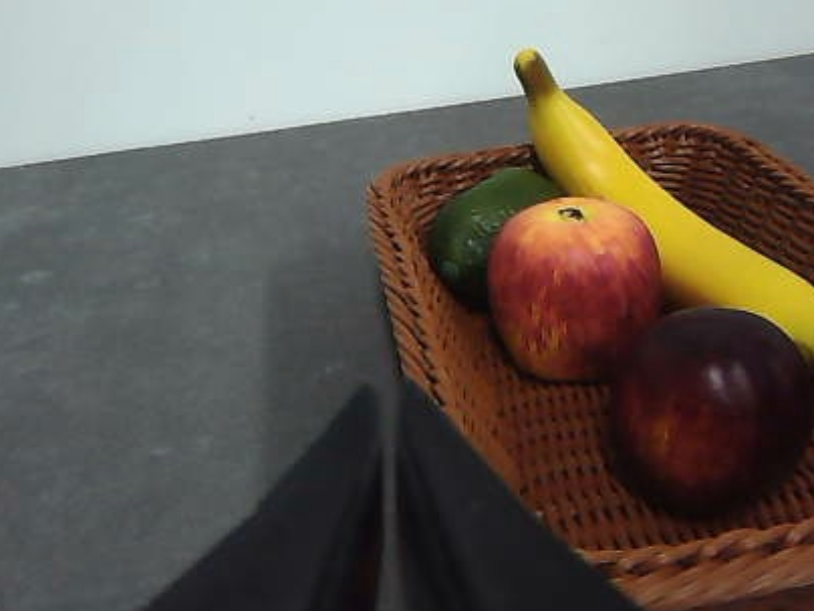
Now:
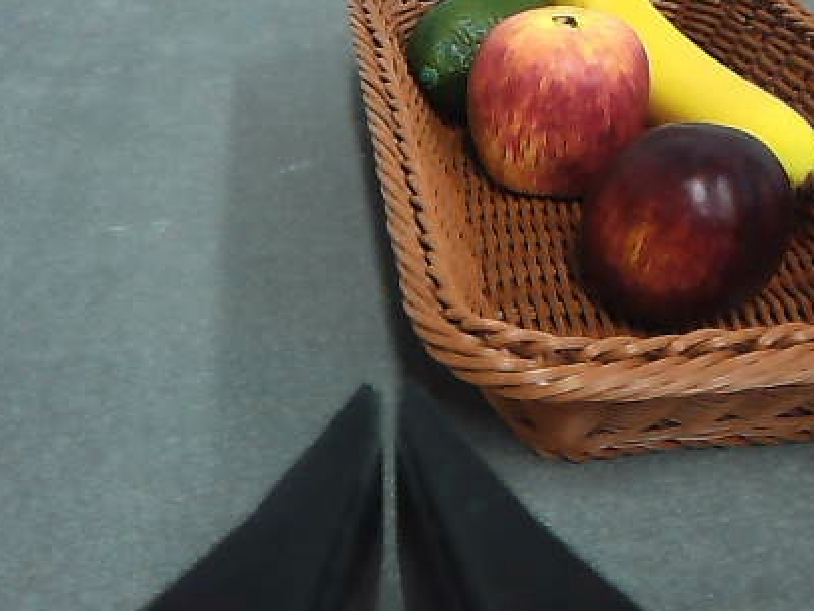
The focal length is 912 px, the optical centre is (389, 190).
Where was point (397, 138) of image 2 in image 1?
[422, 345]
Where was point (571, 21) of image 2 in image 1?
[576, 213]
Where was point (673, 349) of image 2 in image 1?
[706, 555]
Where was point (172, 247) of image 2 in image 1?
[216, 465]
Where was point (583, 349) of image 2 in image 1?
[616, 563]
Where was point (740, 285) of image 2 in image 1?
[774, 463]
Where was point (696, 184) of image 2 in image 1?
[712, 373]
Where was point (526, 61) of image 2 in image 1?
[538, 256]
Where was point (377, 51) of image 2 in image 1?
[397, 255]
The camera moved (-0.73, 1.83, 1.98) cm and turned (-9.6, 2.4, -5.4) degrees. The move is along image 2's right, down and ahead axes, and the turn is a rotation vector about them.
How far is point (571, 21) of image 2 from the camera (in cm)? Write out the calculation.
In image 1: (576, 213)
Lens distortion: small
With the camera's turn undone = (576, 213) rotated by (9.6, -2.4, 5.4) degrees = (542, 76)
Shift in y = 76 - 21 = 55 px
Pixels from centre = 76 - 190 = -114 px
Depth = (focal length · move down - pixels from centre · move ahead) / shift = (912 · 1.83 - (-114) · 1.98) / 55 = (1668.96 - (-225.72)) / 55 = 1894.68 / 55 = 34.4 cm
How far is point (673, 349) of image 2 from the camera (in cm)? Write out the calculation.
In image 1: (706, 555)
Lens distortion: small
With the camera's turn undone = (706, 555) rotated by (9.6, -2.4, 5.4) degrees = (622, 408)
Shift in y = 408 - 349 = 59 px
Pixels from centre = 408 - 190 = 218 px
Depth = (focal length · move down - pixels from centre · move ahead) / shift = (912 · 1.83 - 218 · 1.98) / 59 = (1668.96 - 431.64) / 59 = 1237.32 / 59 = 21.0 cm
